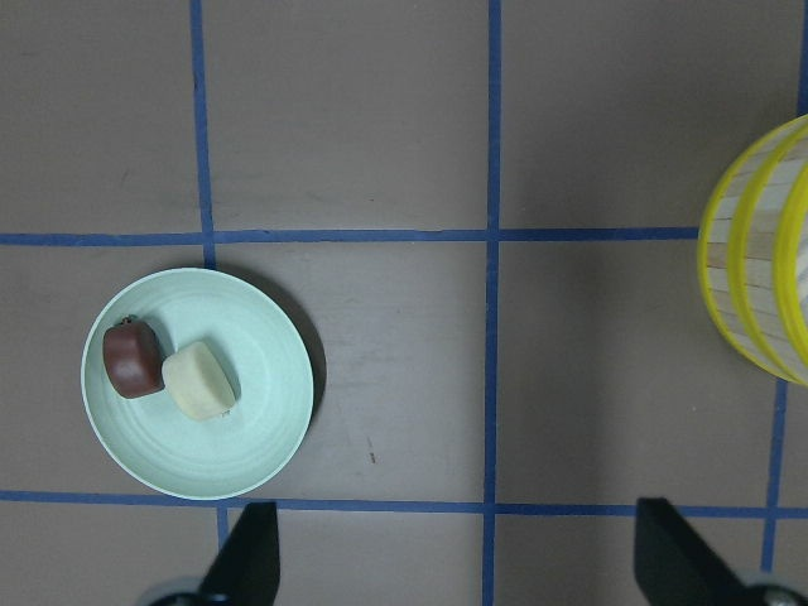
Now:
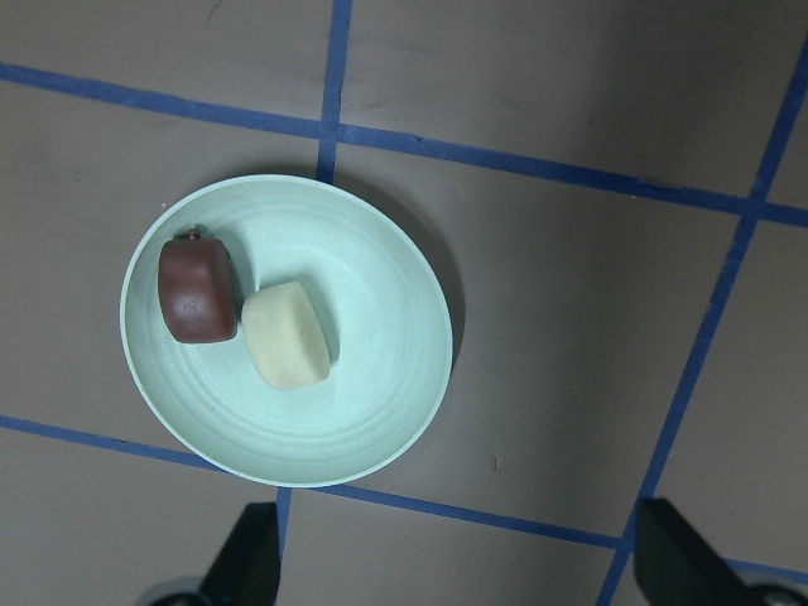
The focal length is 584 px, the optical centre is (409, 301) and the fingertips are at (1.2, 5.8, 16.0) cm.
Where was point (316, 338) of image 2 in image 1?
[217, 377]
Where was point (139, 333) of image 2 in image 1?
[97, 401]
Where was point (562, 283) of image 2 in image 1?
[384, 311]
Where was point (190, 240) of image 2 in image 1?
[124, 325]
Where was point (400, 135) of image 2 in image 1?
[254, 231]
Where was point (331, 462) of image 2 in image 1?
[247, 474]
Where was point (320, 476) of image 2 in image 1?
[240, 485]
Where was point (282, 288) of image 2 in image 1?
[189, 346]
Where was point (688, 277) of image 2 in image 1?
[466, 289]
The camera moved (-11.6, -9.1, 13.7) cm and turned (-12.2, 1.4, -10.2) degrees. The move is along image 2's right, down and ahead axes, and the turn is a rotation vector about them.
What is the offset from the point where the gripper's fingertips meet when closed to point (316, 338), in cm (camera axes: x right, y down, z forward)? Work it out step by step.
In image 1: (217, 377)
Lens distortion: small
With the camera's turn undone = (217, 377) rotated by (12.2, -1.4, 10.2) degrees = (201, 216)
Parallax in y = 216 − 338 = -122 px
Pixels from centre = 216 − 301 = -85 px
Depth = (focal length × move down − pixels from centre × move ahead) ÷ parallax = (584 × (-9.1) − (-85) × 13.7) ÷ (-122) = (-5314.4 − (-1164.5)) ÷ (-122) = -4149.9 ÷ (-122) = 34.0 cm
Right of the camera = (x − centre x) × depth ÷ focal length = (316 − 409) × 34.0 ÷ 584 = -5.4 cm
Down from the camera = (y − centre y) × depth ÷ focal length = (338 − 301) × 34.0 ÷ 584 = 2.2 cm
From the fingertips = (right, down, depth) − fingertips = (-5.4, 2.2, 34.0) − (1.2, 5.8, 16.0) = (-6.6, -3.6, 18.0) cm
Is that point where the fingertips would close? no
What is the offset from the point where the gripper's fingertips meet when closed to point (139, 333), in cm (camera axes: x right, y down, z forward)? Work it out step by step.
In image 1: (97, 401)
Lens distortion: small
With the camera's turn undone = (97, 401) rotated by (12.2, -1.4, 10.2) degrees = (78, 218)
Parallax in y = 218 − 333 = -115 px
Pixels from centre = 218 − 301 = -83 px
Depth = (focal length × move down − pixels from centre × move ahead) ÷ parallax = (584 × (-9.1) − (-83) × 13.7) ÷ (-115) = (-5314.4 − (-1137.1)) ÷ (-115) = -4177.3 ÷ (-115) = 36.3 cm
Right of the camera = (x − centre x) × depth ÷ focal length = (139 − 409) × 36.3 ÷ 584 = -16.8 cm
Down from the camera = (y − centre y) × depth ÷ focal length = (333 − 301) × 36.3 ÷ 584 = 2.0 cm
From the fingertips = (right, down, depth) − fingertips = (-16.8, 2.0, 36.3) − (1.2, 5.8, 16.0) = (-18.0, -3.8, 20.3) cm
Is that point where the fingertips would close? no
